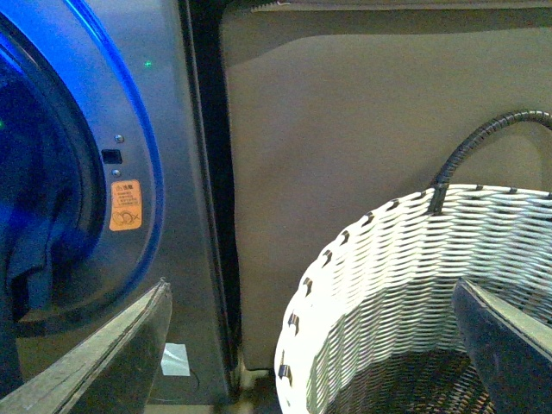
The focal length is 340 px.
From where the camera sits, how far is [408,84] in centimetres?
31.0

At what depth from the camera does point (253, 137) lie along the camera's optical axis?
0.344 metres

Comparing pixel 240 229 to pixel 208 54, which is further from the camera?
pixel 240 229

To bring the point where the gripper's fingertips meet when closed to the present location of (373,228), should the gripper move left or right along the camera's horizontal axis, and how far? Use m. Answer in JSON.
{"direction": "right", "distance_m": 0.077}

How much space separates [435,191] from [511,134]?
3.64 inches

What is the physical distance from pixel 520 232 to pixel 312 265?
0.823 ft

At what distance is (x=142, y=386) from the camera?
0.082 m

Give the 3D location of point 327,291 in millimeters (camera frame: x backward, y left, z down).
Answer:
(-279, -41, 65)

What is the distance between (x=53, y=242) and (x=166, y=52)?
26.4cm

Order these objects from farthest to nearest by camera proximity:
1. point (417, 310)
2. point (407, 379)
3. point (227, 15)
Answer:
point (407, 379), point (417, 310), point (227, 15)

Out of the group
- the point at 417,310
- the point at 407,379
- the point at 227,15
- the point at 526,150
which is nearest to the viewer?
the point at 227,15

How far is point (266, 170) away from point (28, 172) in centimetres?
24.9

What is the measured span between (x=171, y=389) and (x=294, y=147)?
43.0cm

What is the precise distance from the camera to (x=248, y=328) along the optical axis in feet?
1.594

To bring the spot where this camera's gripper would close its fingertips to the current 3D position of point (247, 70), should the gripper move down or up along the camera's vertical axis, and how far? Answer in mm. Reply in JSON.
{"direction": "up", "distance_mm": 151}

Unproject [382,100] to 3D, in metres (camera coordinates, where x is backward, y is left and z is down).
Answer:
(-0.318, -0.099, -0.103)

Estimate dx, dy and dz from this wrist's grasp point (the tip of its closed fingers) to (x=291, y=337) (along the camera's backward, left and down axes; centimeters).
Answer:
(-10.9, -0.1, 5.5)

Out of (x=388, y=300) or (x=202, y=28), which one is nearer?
(x=202, y=28)

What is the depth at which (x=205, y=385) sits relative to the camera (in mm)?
524

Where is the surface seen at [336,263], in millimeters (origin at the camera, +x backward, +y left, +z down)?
(-271, -48, 41)

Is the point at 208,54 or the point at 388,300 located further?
the point at 388,300

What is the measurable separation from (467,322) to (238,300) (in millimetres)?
427

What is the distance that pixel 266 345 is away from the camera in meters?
0.500

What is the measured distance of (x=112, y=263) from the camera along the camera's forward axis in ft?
1.330

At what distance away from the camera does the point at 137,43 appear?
28.2 cm

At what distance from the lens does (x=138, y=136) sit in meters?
0.325

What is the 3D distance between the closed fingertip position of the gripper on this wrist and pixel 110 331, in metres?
0.051
